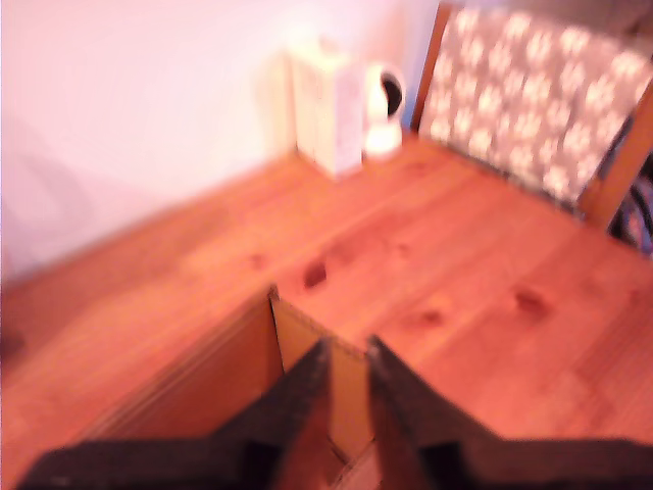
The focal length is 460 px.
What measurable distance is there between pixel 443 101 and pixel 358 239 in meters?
0.260

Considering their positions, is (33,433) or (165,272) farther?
(165,272)

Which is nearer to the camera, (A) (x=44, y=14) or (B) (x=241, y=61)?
(A) (x=44, y=14)

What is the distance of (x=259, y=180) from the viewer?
0.638 meters

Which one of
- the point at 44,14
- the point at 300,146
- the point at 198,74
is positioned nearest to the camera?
the point at 44,14

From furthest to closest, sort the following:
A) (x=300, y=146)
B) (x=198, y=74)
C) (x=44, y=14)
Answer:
(x=300, y=146) > (x=198, y=74) > (x=44, y=14)

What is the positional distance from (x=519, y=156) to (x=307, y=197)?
0.287 m

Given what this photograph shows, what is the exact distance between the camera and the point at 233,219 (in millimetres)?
581

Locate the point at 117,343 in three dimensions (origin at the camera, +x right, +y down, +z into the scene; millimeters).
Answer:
(-209, 93, 457)

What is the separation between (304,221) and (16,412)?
13.72 inches

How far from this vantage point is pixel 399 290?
0.494m

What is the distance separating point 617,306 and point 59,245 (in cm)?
61.0

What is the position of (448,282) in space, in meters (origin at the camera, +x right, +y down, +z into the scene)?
(0.129, 0.036, 0.500)

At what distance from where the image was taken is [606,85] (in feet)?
1.698

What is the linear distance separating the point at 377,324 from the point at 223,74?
33.4 centimetres

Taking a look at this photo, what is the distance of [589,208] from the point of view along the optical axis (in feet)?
1.929

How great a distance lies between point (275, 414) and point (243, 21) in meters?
0.519

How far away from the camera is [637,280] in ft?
1.629

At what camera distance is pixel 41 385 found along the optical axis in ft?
1.402

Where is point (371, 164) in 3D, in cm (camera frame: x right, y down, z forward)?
(6.1, -12.0, 65.8)

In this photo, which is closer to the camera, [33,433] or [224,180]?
[33,433]

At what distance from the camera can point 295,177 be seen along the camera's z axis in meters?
0.641

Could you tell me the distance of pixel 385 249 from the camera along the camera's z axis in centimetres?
53.7
